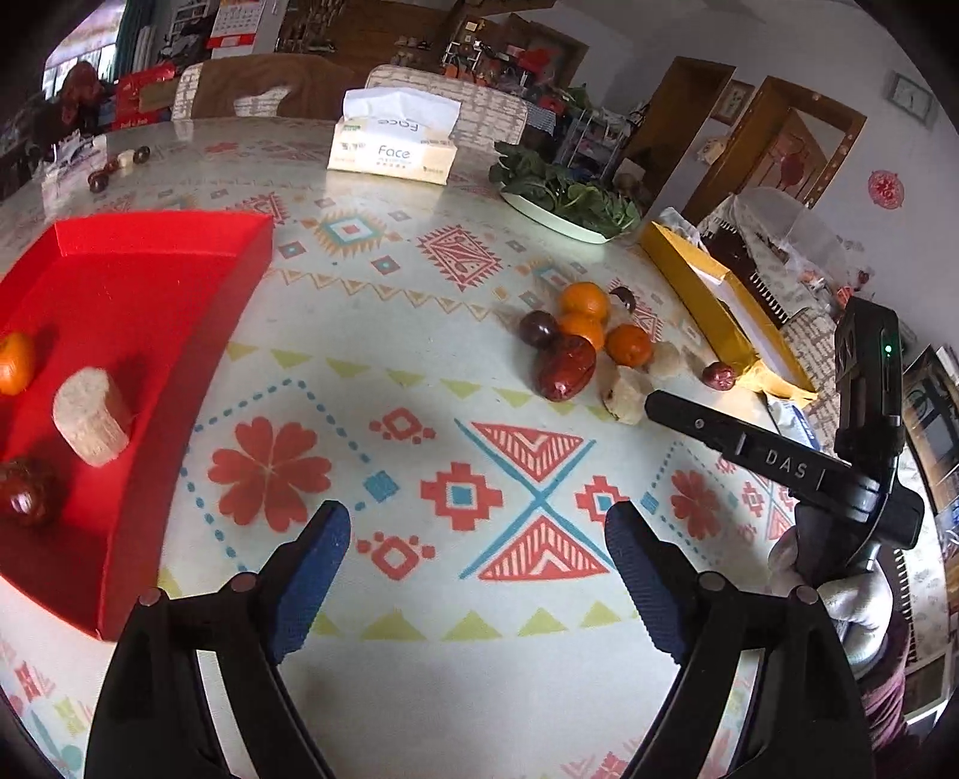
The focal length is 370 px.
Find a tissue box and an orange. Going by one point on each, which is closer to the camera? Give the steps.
Tissue box: at (367, 144), depth ≈ 30.5 cm
Orange: at (574, 323), depth ≈ 23.2 cm
Depths: 23.2 < 30.5
Closer: orange
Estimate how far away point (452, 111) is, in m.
0.325
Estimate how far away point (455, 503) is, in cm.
15.6
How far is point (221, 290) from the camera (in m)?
0.138
